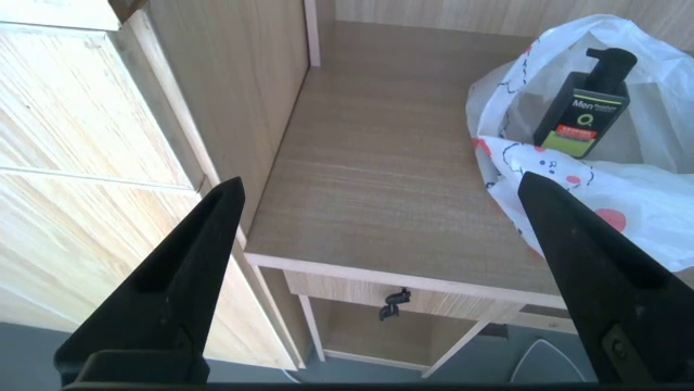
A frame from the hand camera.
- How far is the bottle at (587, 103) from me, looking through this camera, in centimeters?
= 39.0
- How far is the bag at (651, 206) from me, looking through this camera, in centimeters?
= 30.7
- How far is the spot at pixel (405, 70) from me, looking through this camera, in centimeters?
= 55.5
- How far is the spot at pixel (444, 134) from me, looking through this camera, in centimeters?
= 47.9
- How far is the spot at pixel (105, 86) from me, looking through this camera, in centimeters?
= 20.7
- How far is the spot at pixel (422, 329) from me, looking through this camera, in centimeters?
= 88.5
